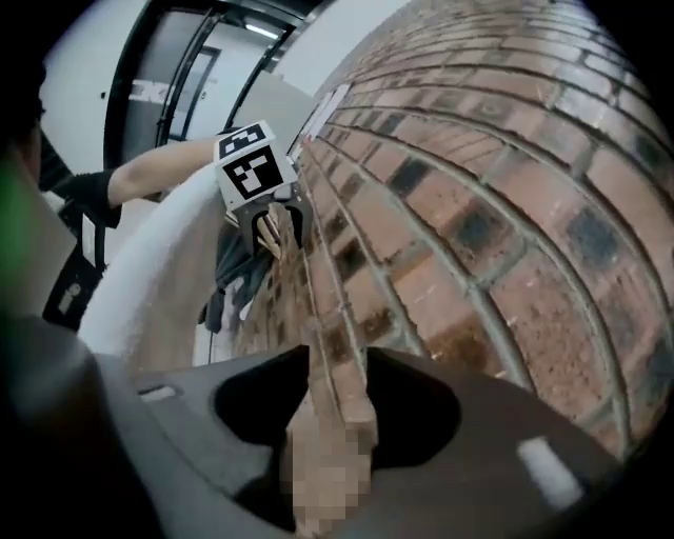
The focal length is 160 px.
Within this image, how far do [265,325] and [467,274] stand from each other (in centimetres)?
47.3

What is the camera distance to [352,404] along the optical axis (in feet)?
0.46

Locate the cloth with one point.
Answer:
(237, 270)

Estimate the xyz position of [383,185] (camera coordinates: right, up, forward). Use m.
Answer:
(0.057, 0.103, 0.180)

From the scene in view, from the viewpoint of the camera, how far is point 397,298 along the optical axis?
136 millimetres

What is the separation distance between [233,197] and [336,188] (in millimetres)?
178

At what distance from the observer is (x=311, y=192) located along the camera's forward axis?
1.214 ft

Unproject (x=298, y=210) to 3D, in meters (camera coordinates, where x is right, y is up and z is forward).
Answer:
(-0.061, 0.092, 0.238)

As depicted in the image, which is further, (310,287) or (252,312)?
(252,312)

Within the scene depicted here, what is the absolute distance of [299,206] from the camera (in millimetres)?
235

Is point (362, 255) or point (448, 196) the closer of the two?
point (448, 196)

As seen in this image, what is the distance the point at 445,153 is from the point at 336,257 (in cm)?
18.1

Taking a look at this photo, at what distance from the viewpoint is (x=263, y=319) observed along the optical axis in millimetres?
453

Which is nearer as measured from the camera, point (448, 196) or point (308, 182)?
point (448, 196)

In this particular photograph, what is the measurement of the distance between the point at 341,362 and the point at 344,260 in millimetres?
126

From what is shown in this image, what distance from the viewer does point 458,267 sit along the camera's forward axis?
101 mm

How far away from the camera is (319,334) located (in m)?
0.21

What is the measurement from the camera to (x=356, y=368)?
0.494ft
